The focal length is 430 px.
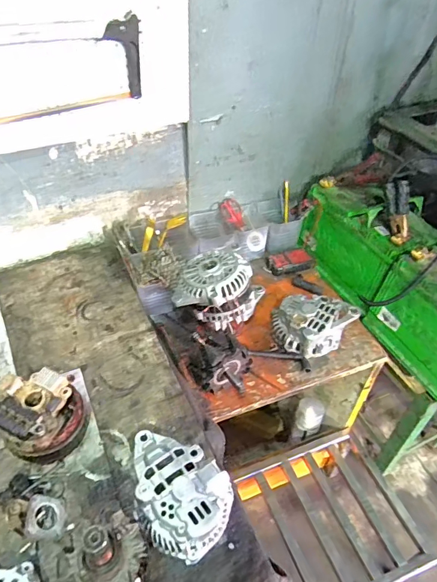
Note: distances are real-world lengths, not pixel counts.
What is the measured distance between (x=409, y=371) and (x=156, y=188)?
68.8 cm

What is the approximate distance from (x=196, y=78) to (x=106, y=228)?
0.372 metres

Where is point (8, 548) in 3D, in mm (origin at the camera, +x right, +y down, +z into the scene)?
(-260, 318, 530)

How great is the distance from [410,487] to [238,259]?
2.680ft

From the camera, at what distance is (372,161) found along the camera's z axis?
1.004m

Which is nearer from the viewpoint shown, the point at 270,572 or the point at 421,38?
the point at 270,572

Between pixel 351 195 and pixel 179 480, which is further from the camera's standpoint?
pixel 351 195

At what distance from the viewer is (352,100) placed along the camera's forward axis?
100.8 centimetres

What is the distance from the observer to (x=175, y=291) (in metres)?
0.823

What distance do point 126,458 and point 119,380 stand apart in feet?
0.428

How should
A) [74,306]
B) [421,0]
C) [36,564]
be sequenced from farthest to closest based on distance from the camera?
[421,0] → [74,306] → [36,564]

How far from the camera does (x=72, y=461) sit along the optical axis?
0.605m

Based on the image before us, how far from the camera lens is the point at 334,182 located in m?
1.061

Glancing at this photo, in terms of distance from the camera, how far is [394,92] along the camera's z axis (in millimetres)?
1040

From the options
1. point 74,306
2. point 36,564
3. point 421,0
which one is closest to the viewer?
point 36,564

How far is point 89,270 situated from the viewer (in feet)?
2.936

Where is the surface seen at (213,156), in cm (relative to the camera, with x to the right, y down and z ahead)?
(-1.0, -30.2, 96.1)

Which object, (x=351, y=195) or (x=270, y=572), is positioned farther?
(x=351, y=195)

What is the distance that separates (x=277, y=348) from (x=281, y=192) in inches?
17.37

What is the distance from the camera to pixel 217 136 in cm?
92.9

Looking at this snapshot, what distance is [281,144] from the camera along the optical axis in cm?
101.2

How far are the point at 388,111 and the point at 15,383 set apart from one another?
1018mm

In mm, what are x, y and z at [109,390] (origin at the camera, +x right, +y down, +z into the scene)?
(-175, 160, 690)
